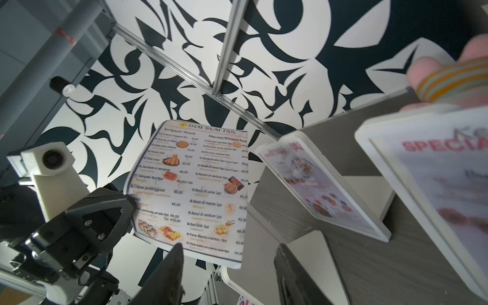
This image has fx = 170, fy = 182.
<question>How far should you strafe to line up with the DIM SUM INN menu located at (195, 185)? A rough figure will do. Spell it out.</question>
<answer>two inches to the left</answer>
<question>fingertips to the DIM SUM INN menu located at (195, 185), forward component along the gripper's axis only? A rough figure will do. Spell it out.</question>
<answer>four inches</answer>
